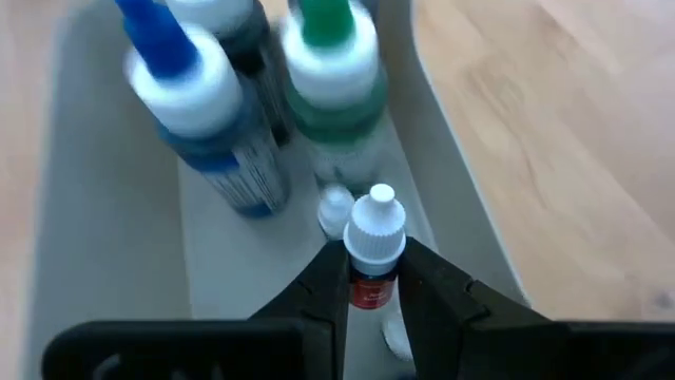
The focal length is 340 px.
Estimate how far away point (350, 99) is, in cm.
10.2
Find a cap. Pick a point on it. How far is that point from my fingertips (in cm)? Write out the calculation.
Where the fingertips would meet: pixel (372, 249), depth ≈ 10.9 cm
Cap: pixel (373, 230), depth ≈ 8.5 cm
Forward = object depth − fingertip depth = 8.5 − 10.9 = -2.4 cm
Right of the fingertips ≈ -0.2 cm
Down from the fingertips ≈ -0.9 cm
Distance = √(forward² + right² + down²) = √((-2.4)² + (-0.2)² + (-0.9)²) = 2.6 cm
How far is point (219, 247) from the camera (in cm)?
17.2
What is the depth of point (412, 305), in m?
0.086
